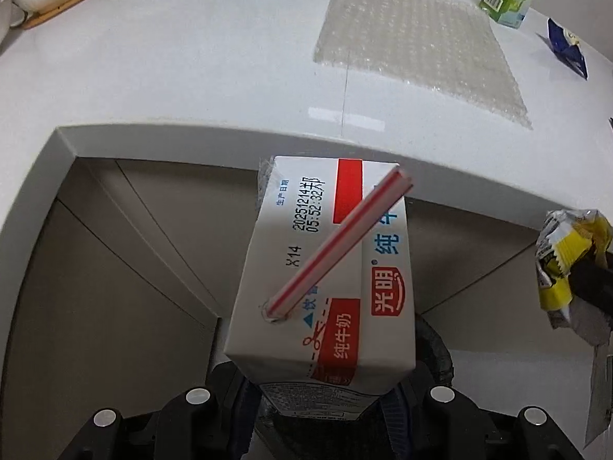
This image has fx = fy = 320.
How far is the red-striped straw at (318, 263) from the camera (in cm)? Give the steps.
Real span ≈ 4.1 cm
Opposite edges: (268, 315), (406, 173)
Span in the image = √((406 - 268)² + (315 - 173)²) = 198 px
Depth = focal length × real span / span in the image = 320 × 4.1 / 198 = 6.6 cm
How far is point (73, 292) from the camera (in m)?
0.243
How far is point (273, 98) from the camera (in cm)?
17.5
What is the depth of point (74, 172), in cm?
21.7
